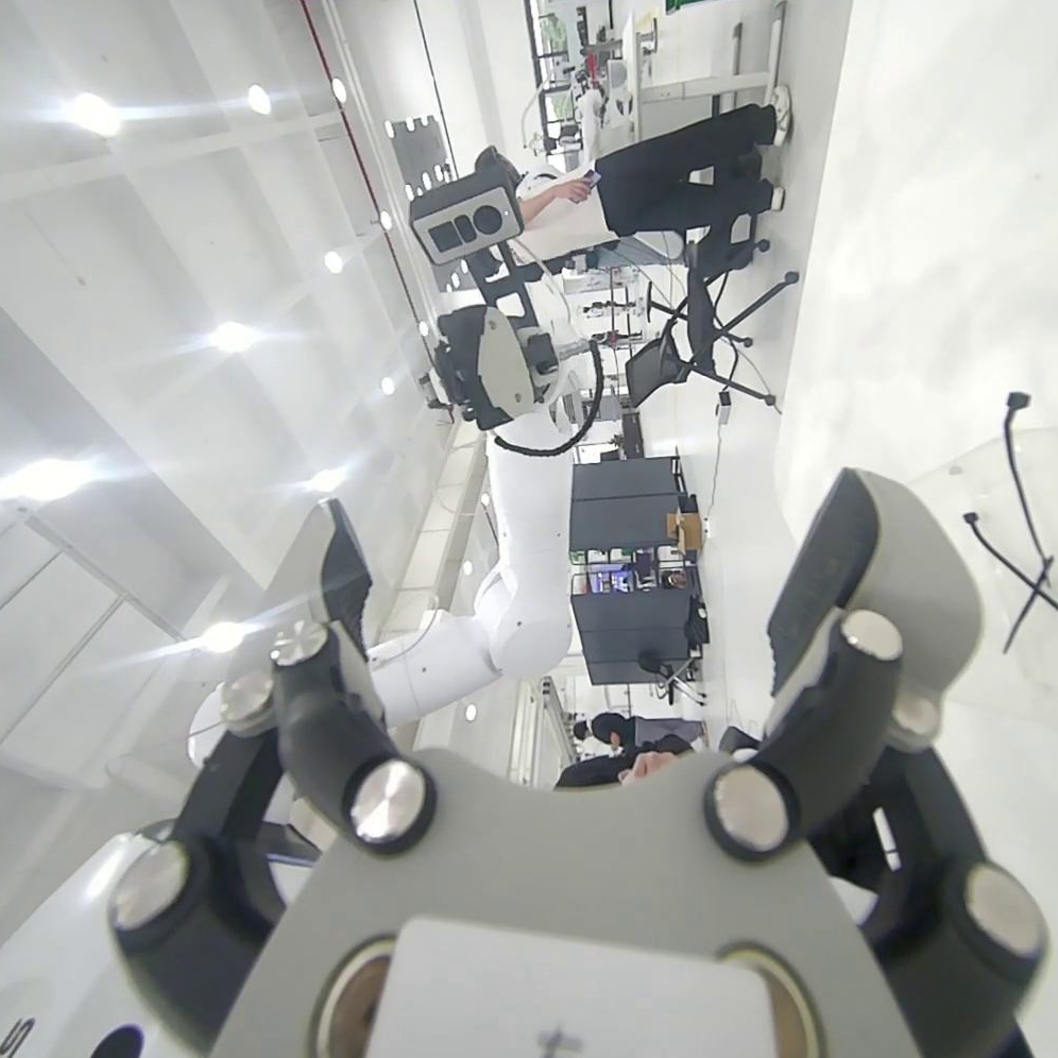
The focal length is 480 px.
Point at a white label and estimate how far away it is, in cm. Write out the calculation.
Pixel: (470, 993)
Endpoints: (384, 991), (767, 991)
Apparent size = 767 - 384 = 383 px
Physical size ≈ 3.6 cm
Distance = focal length × physical size / apparent size = 480 × 3.6 / 383 = 4.5 cm
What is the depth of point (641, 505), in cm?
512.1
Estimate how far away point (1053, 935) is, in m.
0.190
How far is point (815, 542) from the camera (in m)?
0.090
